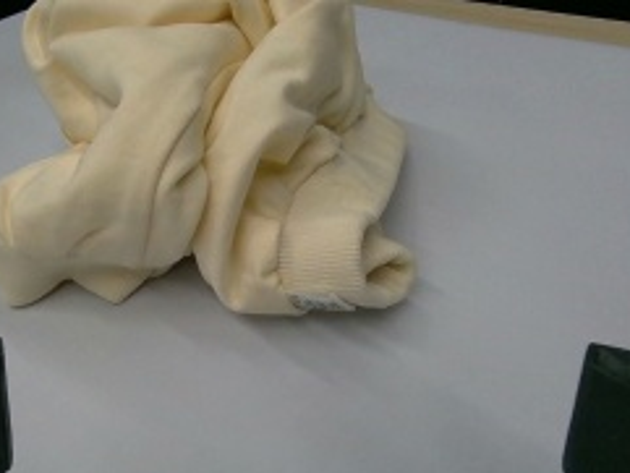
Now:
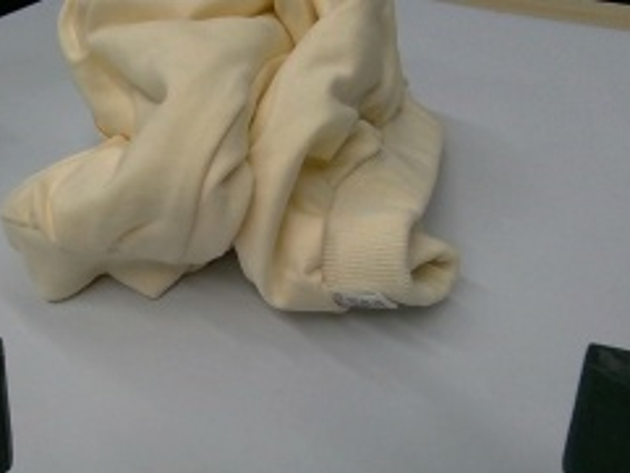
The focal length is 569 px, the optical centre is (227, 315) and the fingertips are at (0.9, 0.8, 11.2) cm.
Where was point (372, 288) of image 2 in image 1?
[327, 290]
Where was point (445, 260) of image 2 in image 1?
[402, 262]
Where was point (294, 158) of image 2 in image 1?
[247, 161]
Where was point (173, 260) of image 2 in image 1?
[132, 264]
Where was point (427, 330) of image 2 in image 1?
[386, 333]
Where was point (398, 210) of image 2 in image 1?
[354, 213]
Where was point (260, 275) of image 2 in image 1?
[217, 278]
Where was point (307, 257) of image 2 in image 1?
[263, 260]
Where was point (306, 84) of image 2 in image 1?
[261, 89]
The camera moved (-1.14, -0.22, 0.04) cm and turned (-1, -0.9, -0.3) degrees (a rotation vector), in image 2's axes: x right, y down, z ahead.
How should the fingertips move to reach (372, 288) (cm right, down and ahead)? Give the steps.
Match in image 1: (327, 290)
Lens distortion: small
With the camera's turn undone = (327, 290) rotated by (1, 0.9, 0.3) degrees = (336, 281)
Shift in x = 336 − 372 = -36 px
Pixels from centre = 336 − 227 = 109 px
Depth = (focal length × move right − pixels from centre × move ahead) ÷ shift = (569 × (-1.14) − 109 × 0.04) ÷ (-36) = (-648.66 − 4.36) ÷ (-36) = -653.02 ÷ (-36) = 18.1 cm
Right of the camera = (x − centre x) × depth ÷ focal length = (372 − 227) × 18.1 ÷ 569 = 4.6 cm
Down from the camera = (y − centre y) × depth ÷ focal length = (288 − 315) × 18.1 ÷ 569 = -0.9 cm
From the fingertips = (right, down, depth) − fingertips = (4.6, -0.9, 18.1) − (0.9, 0.8, 11.2) = (3.7, -1.7, 6.9) cm
Between the fingers? no
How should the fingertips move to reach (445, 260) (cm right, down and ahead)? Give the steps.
Match in image 1: (402, 262)
Lens distortion: small
With the camera's turn undone = (402, 262) rotated by (1, 0.9, 0.3) degrees = (412, 253)
Shift in x = 412 − 445 = -33 px
Pixels from centre = 412 − 227 = 185 px
Depth = (focal length × move right − pixels from centre × move ahead) ÷ shift = (569 × (-1.14) − 185 × 0.04) ÷ (-33) = (-648.66 − 7.4) ÷ (-33) = -656.06 ÷ (-33) = 19.9 cm
Right of the camera = (x − centre x) × depth ÷ focal length = (445 − 227) × 19.9 ÷ 569 = 7.6 cm
Down from the camera = (y − centre y) × depth ÷ focal length = (260 − 315) × 19.9 ÷ 569 = -1.9 cm
From the fingertips = (right, down, depth) − fingertips = (7.6, -1.9, 19.9) − (0.9, 0.8, 11.2) = (6.7, -2.7, 8.7) cm
Between the fingers? no
